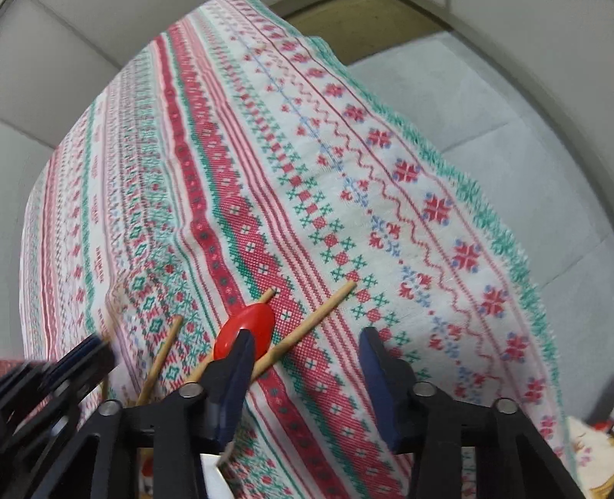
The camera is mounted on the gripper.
(1) What depth would a depth sensor at the camera report for the tablecloth @ <345, 191>?
Solution: 161 mm
(2) Camera-to-chopstick @ <319, 313> range?
Solution: 152 mm
(3) Distance of the spot at pixel <222, 161> from the lens?
Solution: 197 mm
(4) Depth check: which is nearer the camera, the spot at pixel <101, 255> or the spot at pixel <537, 382>?
Solution: The spot at pixel <537, 382>
(5) is the spot at pixel <239, 347> behind the spot at pixel <405, 463> depth-wise
Solution: No
(6) how far away is the spot at pixel <113, 179> from the camera in this shot
Solution: 246 mm
(7) Let me know the depth of the red spoon @ <260, 320>.
Solution: 153 mm
